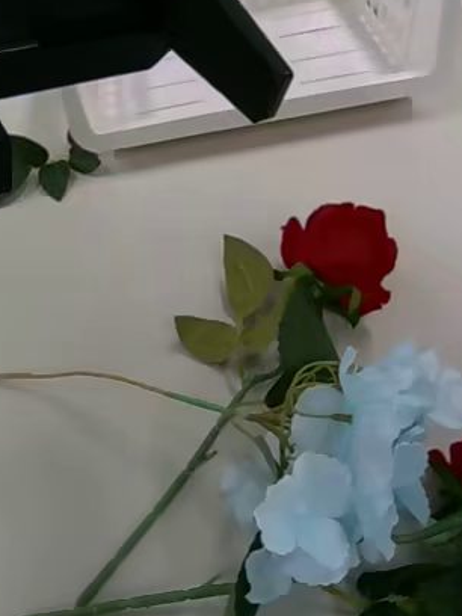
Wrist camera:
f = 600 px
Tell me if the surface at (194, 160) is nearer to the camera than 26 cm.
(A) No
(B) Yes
A

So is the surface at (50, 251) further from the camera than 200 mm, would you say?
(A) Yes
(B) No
A

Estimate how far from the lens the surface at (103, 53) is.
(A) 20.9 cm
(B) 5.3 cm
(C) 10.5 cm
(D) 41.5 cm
A

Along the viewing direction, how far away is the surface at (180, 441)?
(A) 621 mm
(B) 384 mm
B

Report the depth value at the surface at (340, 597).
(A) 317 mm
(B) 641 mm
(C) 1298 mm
A

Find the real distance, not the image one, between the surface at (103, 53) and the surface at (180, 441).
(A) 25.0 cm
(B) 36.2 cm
A

